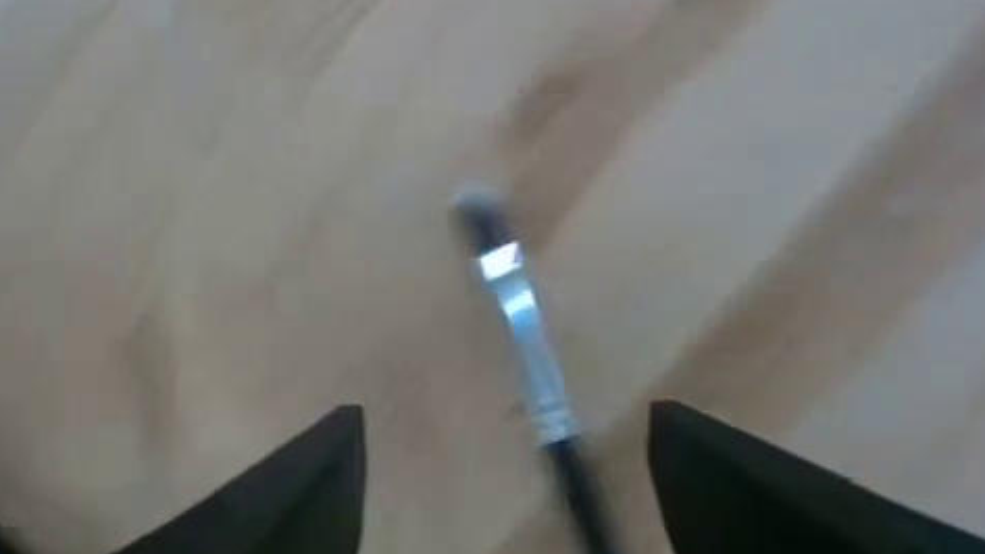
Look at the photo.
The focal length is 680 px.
How far into the scene is the thin dark makeup brush at (525, 334), counting from the camera? A rough figure will do.
approx. 5 inches
